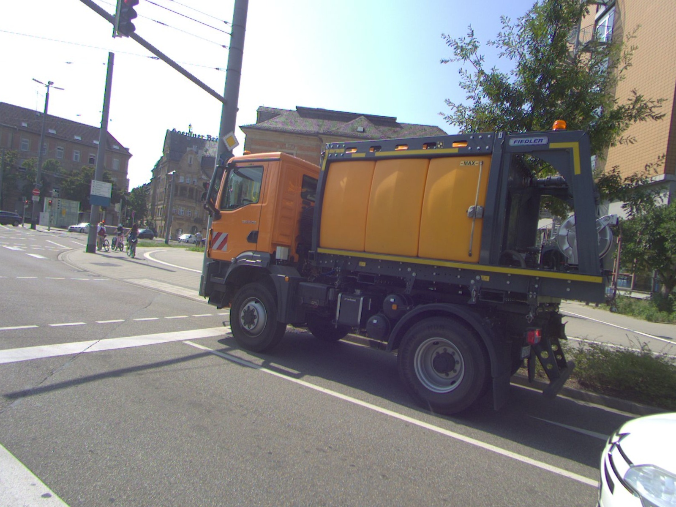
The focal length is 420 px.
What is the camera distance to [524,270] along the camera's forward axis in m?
4.22

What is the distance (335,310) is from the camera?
20.9ft

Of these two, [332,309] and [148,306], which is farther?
[148,306]

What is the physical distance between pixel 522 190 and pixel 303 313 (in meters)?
3.55

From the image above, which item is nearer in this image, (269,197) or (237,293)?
(269,197)

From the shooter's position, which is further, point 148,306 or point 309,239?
point 148,306

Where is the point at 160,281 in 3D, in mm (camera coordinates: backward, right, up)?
(-14182, -5982, -922)

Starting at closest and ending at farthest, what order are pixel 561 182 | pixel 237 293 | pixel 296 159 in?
pixel 561 182, pixel 296 159, pixel 237 293

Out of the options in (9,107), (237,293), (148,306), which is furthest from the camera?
(9,107)

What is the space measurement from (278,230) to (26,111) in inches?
3726

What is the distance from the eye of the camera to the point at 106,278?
13873 millimetres

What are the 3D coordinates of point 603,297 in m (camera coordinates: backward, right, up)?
(-3.89, 2.52, -0.40)

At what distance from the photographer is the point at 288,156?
6578mm

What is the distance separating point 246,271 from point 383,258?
2.75 meters

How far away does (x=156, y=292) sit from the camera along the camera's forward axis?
11.9 meters

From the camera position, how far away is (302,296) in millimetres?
5892

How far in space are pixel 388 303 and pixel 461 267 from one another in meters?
1.27

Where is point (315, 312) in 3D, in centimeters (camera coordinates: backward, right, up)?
(-641, -35, -87)

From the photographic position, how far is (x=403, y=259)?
4.96 meters

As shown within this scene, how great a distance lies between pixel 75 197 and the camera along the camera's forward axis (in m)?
73.5

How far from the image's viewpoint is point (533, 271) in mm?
4178

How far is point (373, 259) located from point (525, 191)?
2.38m

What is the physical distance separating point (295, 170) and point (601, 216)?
4275 millimetres
